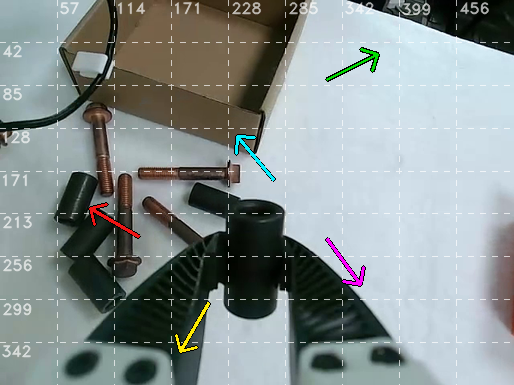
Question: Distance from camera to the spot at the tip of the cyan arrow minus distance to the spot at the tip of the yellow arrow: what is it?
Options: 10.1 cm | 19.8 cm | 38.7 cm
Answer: 19.8 cm

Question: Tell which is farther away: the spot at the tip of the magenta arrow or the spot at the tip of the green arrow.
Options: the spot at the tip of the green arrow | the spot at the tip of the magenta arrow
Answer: the spot at the tip of the green arrow

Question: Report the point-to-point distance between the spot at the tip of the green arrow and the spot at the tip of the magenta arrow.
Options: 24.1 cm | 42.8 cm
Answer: 24.1 cm

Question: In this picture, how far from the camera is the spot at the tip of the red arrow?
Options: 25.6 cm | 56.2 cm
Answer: 25.6 cm

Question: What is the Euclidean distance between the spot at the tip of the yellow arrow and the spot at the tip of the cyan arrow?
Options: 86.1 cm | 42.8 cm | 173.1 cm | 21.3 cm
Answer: 21.3 cm

